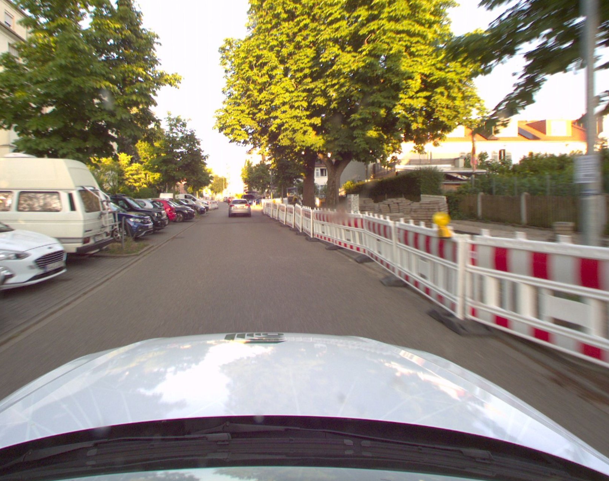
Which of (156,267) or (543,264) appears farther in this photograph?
(156,267)

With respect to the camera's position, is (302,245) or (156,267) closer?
(156,267)

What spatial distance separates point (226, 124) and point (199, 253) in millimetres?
11063

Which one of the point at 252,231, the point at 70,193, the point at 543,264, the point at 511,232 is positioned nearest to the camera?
the point at 543,264

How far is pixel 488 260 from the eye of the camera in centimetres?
443

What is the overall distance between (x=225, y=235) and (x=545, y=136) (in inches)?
1404

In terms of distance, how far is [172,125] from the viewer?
991 inches

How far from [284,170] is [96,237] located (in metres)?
33.0

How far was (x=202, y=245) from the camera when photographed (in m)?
11.4

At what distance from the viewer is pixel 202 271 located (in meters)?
7.43

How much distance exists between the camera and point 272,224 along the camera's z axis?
19.3m

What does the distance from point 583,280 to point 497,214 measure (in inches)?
494

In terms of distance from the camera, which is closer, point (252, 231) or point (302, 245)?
point (302, 245)

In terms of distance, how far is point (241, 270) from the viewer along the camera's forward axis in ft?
24.3

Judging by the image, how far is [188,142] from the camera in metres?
26.2

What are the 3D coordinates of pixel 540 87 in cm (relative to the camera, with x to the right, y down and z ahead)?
(413, -272, 690)

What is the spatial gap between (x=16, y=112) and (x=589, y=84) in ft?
38.2

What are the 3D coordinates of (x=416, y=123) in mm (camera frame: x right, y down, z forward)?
(5510, -5918, 18887)

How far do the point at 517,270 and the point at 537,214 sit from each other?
422 inches

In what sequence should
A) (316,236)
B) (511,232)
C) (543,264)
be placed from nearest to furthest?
(543,264), (511,232), (316,236)

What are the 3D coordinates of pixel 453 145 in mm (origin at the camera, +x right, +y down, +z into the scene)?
(13343, -8713, 34898)

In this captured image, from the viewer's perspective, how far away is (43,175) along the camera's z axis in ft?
23.3

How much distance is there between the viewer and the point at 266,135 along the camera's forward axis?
78.4 ft
